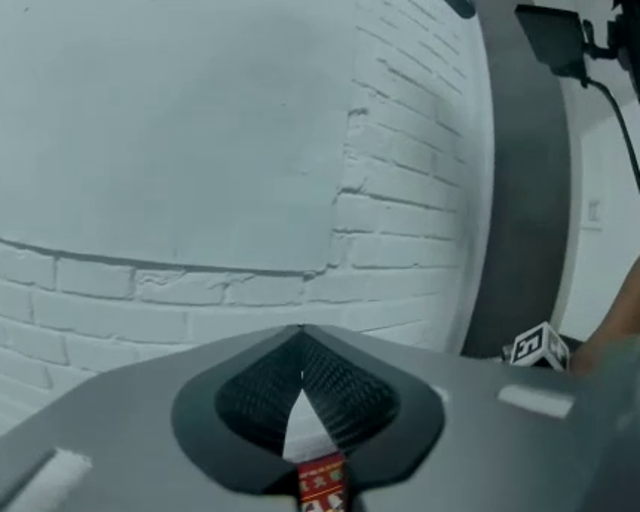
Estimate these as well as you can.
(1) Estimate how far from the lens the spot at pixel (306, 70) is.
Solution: 26.0cm.
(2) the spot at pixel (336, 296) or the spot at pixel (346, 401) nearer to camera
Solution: The spot at pixel (346, 401).
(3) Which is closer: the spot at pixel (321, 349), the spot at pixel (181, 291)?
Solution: The spot at pixel (321, 349).
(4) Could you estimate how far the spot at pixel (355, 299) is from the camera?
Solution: 39.1cm.
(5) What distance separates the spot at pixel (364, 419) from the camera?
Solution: 7.4cm.
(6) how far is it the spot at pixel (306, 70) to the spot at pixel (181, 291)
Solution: 35.7cm.
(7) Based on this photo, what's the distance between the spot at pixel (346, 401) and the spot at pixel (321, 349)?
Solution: 2.3cm.
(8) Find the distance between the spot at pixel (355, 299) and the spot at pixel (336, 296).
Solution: 4.2cm.
